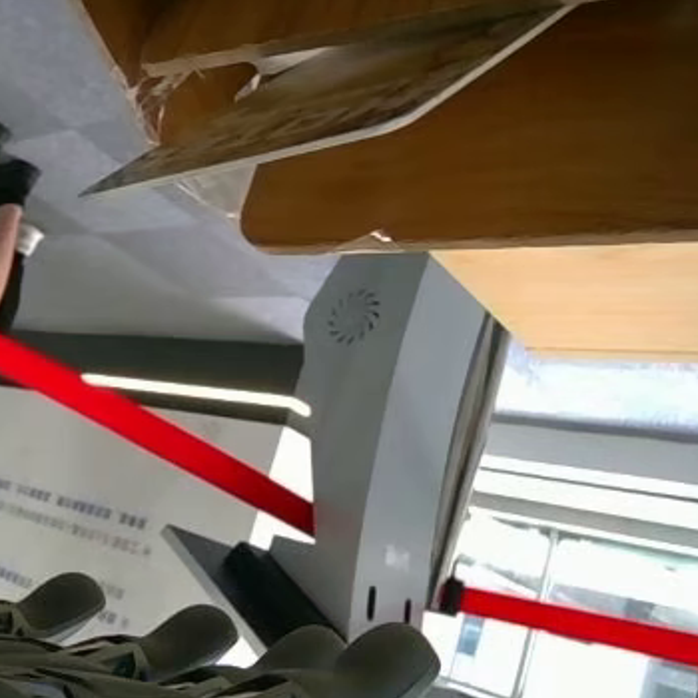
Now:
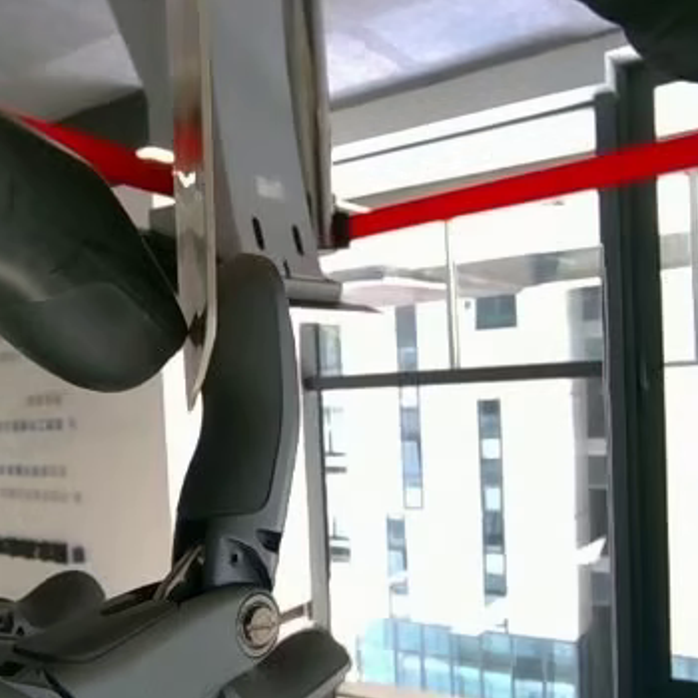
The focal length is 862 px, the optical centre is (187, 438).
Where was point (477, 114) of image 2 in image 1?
[616, 476]
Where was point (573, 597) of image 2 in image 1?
out of view
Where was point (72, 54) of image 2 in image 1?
[253, 301]
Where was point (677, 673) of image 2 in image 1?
out of view
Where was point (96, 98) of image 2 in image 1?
[260, 338]
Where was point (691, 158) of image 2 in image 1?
out of view
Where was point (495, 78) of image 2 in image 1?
[644, 450]
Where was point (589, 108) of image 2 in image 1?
out of view
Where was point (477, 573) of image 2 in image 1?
out of view
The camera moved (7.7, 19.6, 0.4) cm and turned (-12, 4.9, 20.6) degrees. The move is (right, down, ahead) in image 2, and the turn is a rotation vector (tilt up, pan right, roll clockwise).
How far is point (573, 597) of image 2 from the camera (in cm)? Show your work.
In image 1: out of view, so can't triangulate
Depth: about 378.4 cm
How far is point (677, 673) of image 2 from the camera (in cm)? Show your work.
In image 1: out of view, so can't triangulate
Depth: about 339.6 cm
